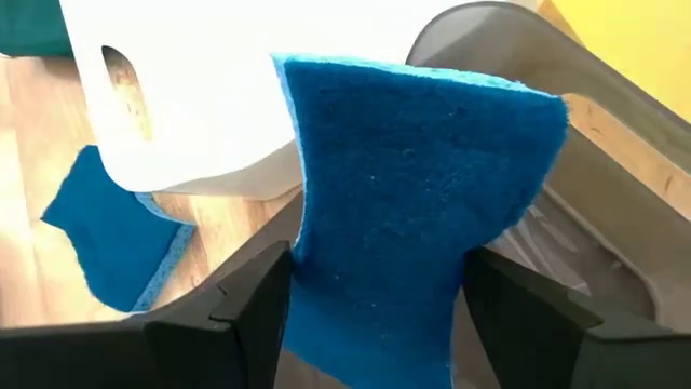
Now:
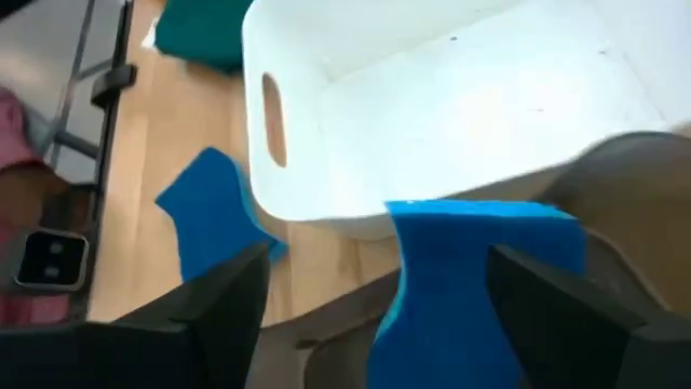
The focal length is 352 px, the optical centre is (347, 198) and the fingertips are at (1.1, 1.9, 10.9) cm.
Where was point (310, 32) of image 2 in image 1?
out of view
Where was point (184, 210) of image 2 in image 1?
[76, 220]
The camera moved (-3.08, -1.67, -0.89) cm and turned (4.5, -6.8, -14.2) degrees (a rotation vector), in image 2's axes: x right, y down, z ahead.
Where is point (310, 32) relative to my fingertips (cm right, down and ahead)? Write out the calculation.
Match in image 1: out of view, so can't triangulate
Depth ≈ 23.0 cm
Right of the camera = (x − centre x) × depth / focal length = (310 − 347) × 23.0 / 352 = -2.4 cm
Down from the camera = (y − centre y) × depth / focal length = (32 − 198) × 23.0 / 352 = -10.8 cm
Offset = (right, down, depth) − fingertips = (-2.4, -10.8, 23.0) − (1.1, 1.9, 10.9) = (-3.5, -12.7, 12.1) cm
Would closing now pinch that exact spot? no
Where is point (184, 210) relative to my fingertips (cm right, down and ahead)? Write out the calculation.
Match in image 1: (76, 220)
Lens distortion: small
Without the rotation = (76, 220) rotated by (-4.5, 6.8, 14.2) degrees = (136, 188)
Shift in x = 136 − 184 = -48 px
Pixels from centre = 136 − 347 = -211 px
Depth = (focal length × move right − pixels from centre × move ahead) / shift = (352 × (-3.08) − (-211) × (-0.89)) / (-48) = (-1084.16 − 187.79) / (-48) = -1271.95 / (-48) = 26.5 cm
Right of the camera = (x − centre x) × depth / focal length = (184 − 347) × 26.5 / 352 = -12.3 cm
Down from the camera = (y − centre y) × depth / focal length = (210 − 198) × 26.5 / 352 = 0.9 cm
Offset = (right, down, depth) − fingertips = (-12.3, 0.9, 26.5) − (1.1, 1.9, 10.9) = (-13.4, -1.0, 15.6) cm
Would closing now pinch that exact spot? no
